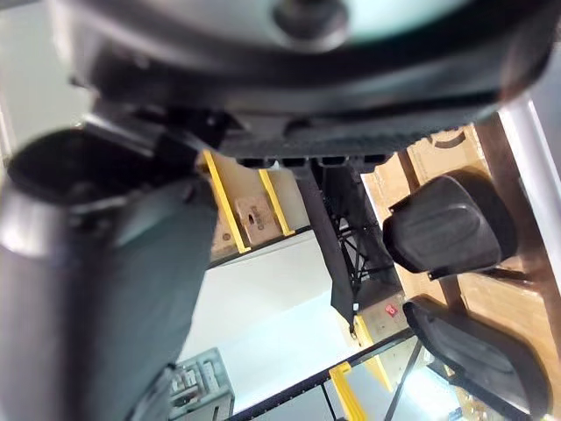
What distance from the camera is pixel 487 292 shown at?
399 millimetres

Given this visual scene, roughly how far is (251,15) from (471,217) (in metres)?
0.392

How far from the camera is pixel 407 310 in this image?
605mm

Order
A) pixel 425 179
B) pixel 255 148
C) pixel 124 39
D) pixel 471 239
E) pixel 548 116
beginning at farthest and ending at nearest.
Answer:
pixel 425 179 → pixel 471 239 → pixel 548 116 → pixel 255 148 → pixel 124 39

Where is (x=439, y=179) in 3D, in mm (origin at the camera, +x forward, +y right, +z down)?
(374, 217, -53)

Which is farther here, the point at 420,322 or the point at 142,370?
the point at 420,322

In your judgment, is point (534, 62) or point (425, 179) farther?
point (425, 179)

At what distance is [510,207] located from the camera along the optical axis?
1.048ft

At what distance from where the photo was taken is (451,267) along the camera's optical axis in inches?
15.95

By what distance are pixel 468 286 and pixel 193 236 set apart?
0.500 metres

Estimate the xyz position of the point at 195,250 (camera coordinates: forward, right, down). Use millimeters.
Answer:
(73, -25, 9)

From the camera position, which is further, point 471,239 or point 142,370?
point 471,239

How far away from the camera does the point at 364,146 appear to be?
0.237ft

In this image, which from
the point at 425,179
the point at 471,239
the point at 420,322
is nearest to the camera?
the point at 471,239

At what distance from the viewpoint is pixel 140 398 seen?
3.11 inches

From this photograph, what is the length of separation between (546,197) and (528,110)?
98 mm

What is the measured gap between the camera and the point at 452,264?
40.1 centimetres

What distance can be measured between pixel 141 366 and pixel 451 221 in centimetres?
41.2

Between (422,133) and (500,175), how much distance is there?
0.339 meters

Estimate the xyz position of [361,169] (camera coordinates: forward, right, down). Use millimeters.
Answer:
(106, 30, -19)

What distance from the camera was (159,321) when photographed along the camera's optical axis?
7.1 cm

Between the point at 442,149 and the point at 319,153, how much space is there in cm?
37.4

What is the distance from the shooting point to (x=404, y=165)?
0.470 m
